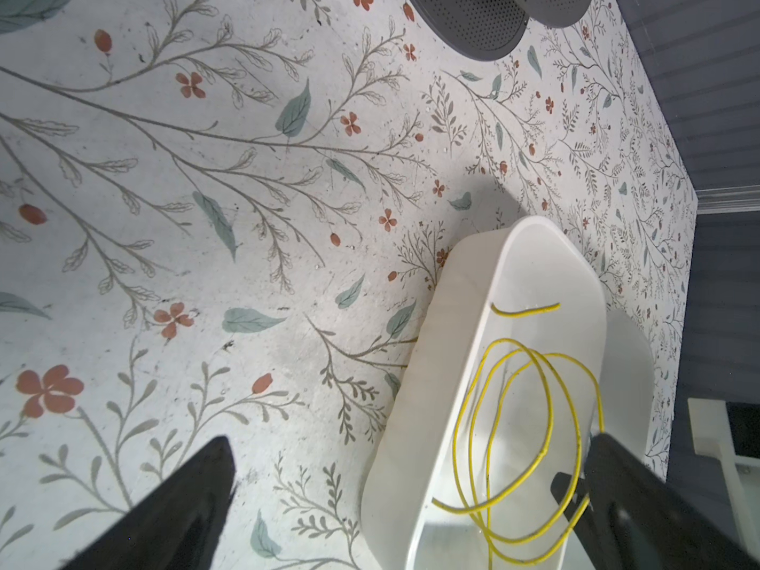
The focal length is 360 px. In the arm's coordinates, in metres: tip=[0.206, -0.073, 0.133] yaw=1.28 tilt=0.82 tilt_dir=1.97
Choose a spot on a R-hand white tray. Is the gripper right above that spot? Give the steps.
R-hand white tray: at (417, 531)
Where the gripper would land: (254, 358)
Gap right in the image ≈ 0.060 m
Gap up in the image ≈ -0.080 m
Image right, in the arm's axes = (cos(yaw), sin(yaw)) = (cos(1.28), sin(1.28)) = (0.287, 0.958)
Image up, in the arm's axes = (-sin(yaw), cos(yaw)) = (-0.958, 0.287)
Move = gap right * image right + gap up * image up = 0.060 * (0.287, 0.958) + (-0.080) * (-0.958, 0.287) = (0.094, 0.035) m
Goal = tip + move = (0.206, -0.073) + (0.094, 0.035) = (0.300, -0.038) m
Distance to move = sqrt(0.094^2 + 0.035^2) = 0.100 m
Lined up (within 0.02 m)? 0.100 >= 0.02, so no
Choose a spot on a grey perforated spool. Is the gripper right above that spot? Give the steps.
Grey perforated spool: at (471, 12)
Where the gripper would land: (254, 358)
Gap right in the image ≈ 0.169 m
Gap up in the image ≈ 0.238 m
Image right, in the arm's axes = (cos(yaw), sin(yaw)) = (cos(1.28), sin(1.28)) = (0.287, 0.958)
Image up, in the arm's axes = (-sin(yaw), cos(yaw)) = (-0.958, 0.287)
Move = gap right * image right + gap up * image up = 0.169 * (0.287, 0.958) + 0.238 * (-0.958, 0.287) = (-0.180, 0.230) m
Goal = tip + move = (0.206, -0.073) + (-0.180, 0.230) = (0.026, 0.157) m
Distance to move = sqrt((-0.180)^2 + 0.230^2) = 0.292 m
Lined up (within 0.02 m)? 0.292 >= 0.02, so no
